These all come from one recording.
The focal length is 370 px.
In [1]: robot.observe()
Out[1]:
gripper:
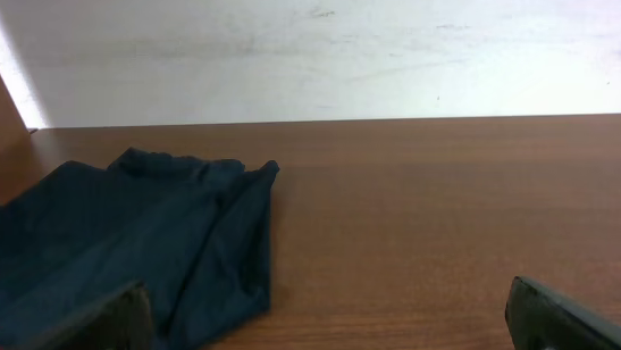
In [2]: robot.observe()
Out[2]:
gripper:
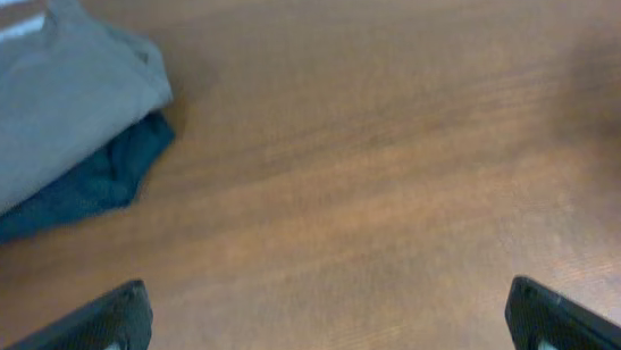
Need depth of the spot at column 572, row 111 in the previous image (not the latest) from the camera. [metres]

0.58 meters

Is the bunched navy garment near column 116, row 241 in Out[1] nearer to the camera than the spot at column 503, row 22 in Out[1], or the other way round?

The bunched navy garment near column 116, row 241 in Out[1]

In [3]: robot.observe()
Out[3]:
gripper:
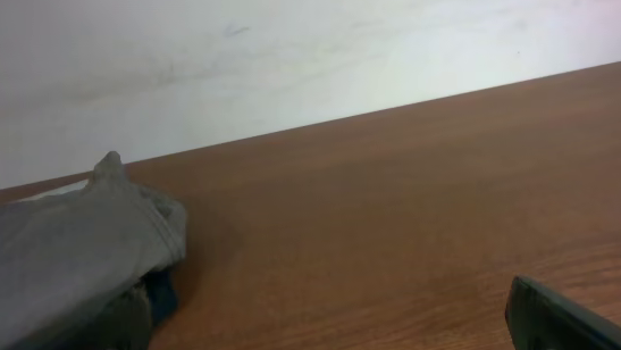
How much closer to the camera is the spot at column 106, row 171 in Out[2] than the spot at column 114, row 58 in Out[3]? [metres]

0.18 meters

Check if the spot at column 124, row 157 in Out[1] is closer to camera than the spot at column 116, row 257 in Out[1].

No

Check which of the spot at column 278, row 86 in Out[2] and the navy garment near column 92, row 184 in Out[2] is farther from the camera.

The spot at column 278, row 86 in Out[2]

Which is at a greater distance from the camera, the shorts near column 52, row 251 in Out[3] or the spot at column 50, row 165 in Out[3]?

The spot at column 50, row 165 in Out[3]

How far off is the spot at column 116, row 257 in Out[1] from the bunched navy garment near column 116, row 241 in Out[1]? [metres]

0.02 meters

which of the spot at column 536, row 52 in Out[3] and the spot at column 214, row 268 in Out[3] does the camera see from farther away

The spot at column 536, row 52 in Out[3]

